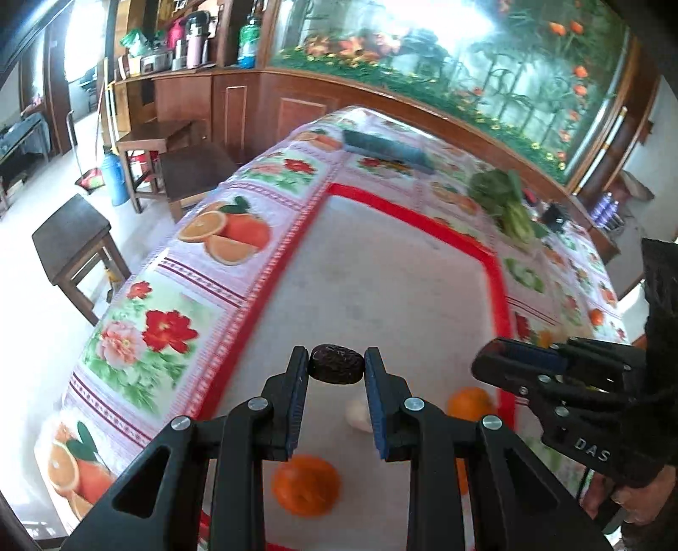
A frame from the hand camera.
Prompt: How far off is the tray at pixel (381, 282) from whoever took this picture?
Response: about 225 millimeters

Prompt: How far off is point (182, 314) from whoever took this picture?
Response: about 161 millimeters

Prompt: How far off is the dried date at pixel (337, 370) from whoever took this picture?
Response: about 109 millimeters

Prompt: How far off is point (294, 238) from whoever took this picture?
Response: about 203 millimeters

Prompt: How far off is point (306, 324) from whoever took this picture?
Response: about 187 millimeters

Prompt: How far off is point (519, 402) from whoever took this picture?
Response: about 186 millimeters

